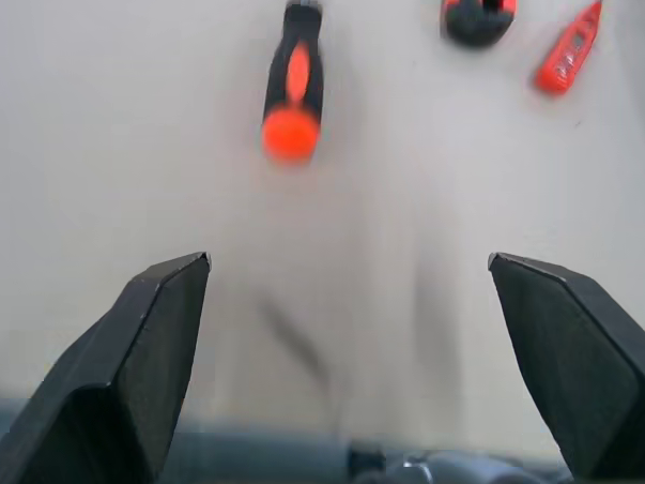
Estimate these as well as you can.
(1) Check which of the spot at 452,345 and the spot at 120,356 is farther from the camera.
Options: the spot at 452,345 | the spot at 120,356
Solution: the spot at 452,345
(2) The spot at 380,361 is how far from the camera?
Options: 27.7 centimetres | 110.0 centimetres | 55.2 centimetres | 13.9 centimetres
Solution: 13.9 centimetres
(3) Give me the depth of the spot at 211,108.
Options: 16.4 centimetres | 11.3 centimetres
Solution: 16.4 centimetres
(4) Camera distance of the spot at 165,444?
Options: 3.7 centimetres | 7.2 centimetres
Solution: 7.2 centimetres
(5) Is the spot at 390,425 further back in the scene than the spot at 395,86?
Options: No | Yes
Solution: No
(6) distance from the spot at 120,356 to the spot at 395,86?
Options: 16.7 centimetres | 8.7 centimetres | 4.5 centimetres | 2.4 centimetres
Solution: 16.7 centimetres
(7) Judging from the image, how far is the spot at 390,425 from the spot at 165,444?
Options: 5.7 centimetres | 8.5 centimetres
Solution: 8.5 centimetres
